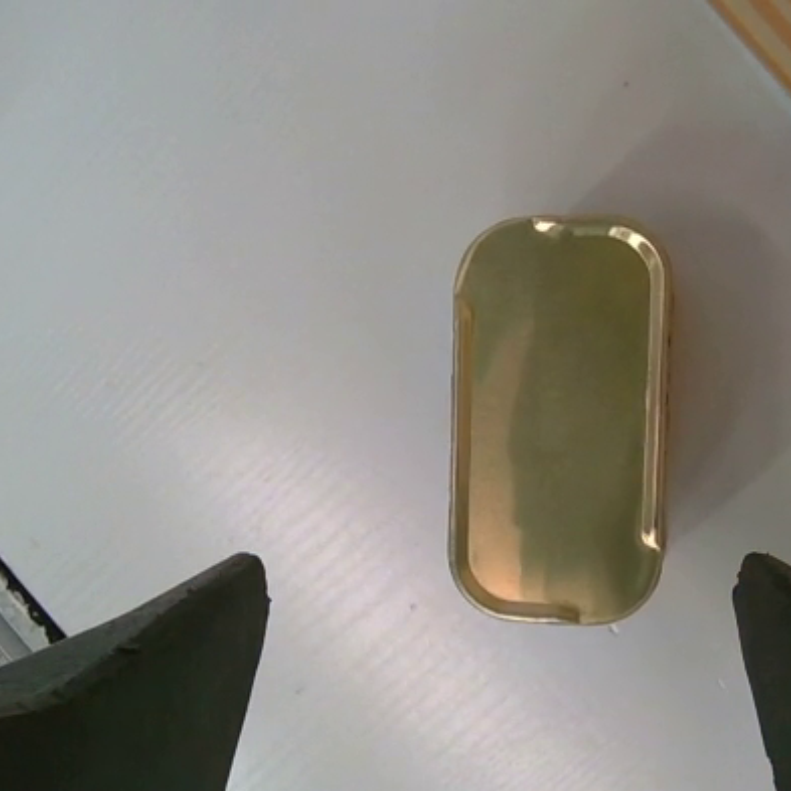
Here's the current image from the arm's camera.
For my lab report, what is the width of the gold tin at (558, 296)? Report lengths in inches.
2.0

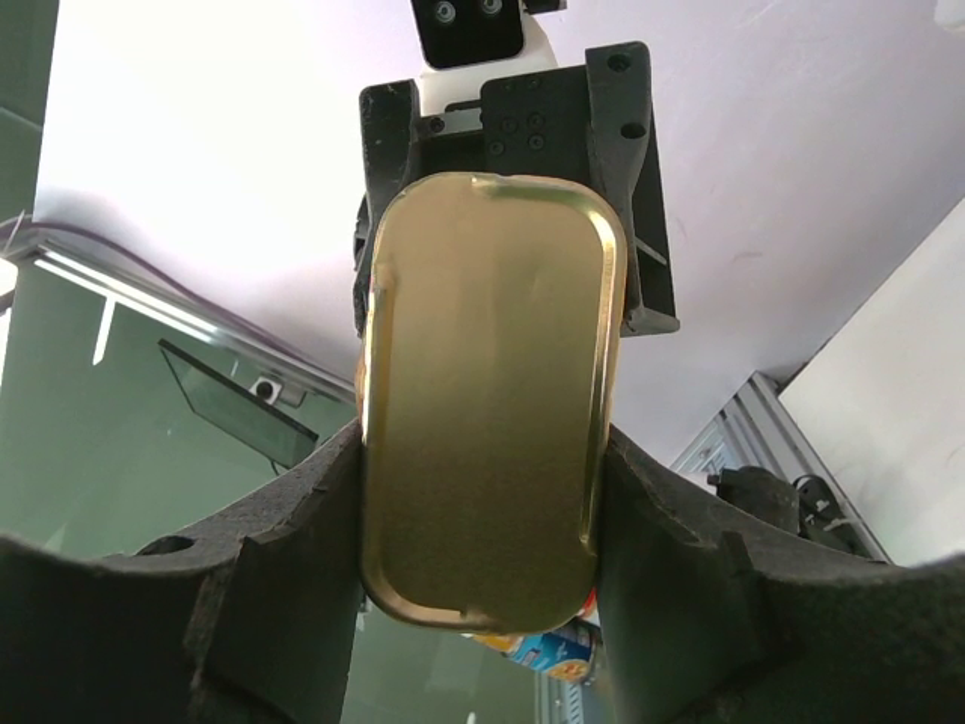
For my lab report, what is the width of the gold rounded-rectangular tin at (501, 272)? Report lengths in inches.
2.0

